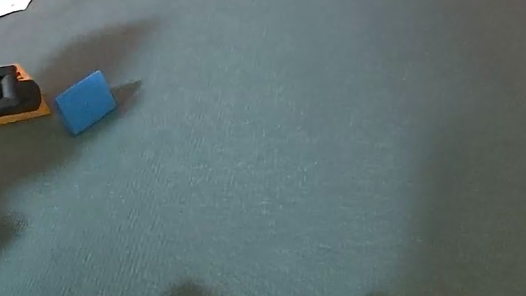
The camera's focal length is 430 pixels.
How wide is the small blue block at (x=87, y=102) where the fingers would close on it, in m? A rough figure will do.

~0.03 m

